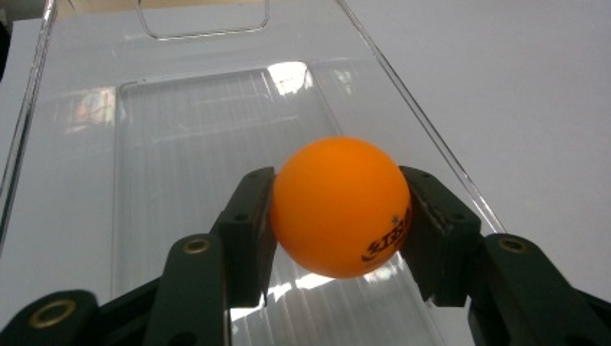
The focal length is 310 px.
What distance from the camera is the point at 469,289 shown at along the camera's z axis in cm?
6.4

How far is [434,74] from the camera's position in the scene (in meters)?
0.277

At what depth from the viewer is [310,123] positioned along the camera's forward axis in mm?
231

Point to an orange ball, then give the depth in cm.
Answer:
(339,208), 6.6 cm

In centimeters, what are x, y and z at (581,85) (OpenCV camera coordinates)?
(25.7, -8.0, 28.7)

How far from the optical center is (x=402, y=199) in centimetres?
7.1

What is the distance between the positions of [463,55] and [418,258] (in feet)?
0.947

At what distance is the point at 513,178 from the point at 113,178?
0.879ft

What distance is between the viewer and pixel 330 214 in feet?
0.219

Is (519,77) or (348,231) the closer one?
(348,231)

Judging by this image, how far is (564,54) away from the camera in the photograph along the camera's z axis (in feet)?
1.030

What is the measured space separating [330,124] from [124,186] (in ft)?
0.470

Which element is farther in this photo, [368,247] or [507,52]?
[507,52]

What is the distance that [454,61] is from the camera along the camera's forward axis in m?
0.290

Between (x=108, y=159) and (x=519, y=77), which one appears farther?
(x=519, y=77)

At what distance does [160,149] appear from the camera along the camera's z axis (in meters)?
0.208

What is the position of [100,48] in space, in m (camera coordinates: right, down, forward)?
(-0.169, -0.103, 0.256)

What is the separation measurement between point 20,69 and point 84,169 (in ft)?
0.402
